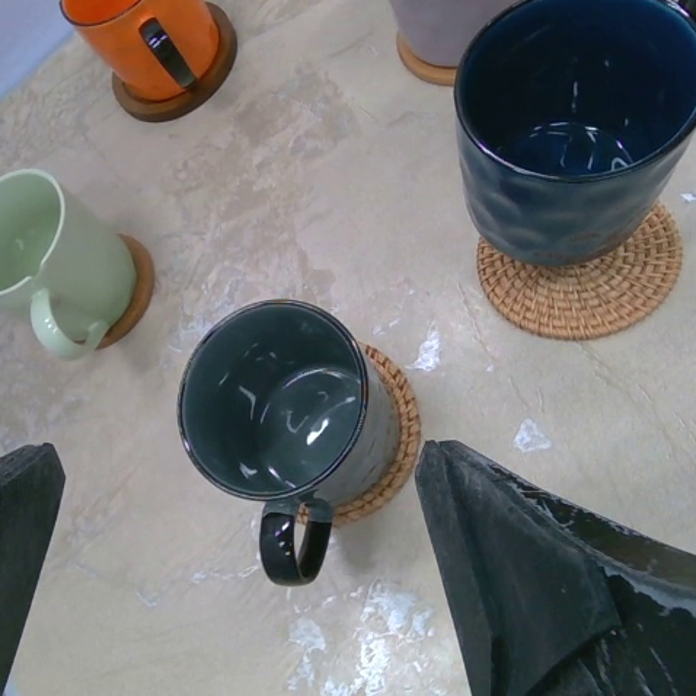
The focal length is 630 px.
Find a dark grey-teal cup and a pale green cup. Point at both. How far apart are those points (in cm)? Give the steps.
Dark grey-teal cup: pixel (289, 418), depth ≈ 35.5 cm
Pale green cup: pixel (57, 267), depth ≈ 36.1 cm
Offset across the image ≈ 15.9 cm
Depth offset = 36.1 − 35.5 = 0.6 cm
Total distance = √(offset across the image² + depth offset²) = √(15.9² + 0.6²) = 15.9 cm
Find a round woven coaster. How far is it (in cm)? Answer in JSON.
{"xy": [580, 302], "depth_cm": 32.2}
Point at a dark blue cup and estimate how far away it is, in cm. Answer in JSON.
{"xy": [593, 73], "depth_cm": 26.5}
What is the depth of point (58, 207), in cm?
39.7
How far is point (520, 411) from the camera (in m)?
0.322
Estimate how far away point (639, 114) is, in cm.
26.3
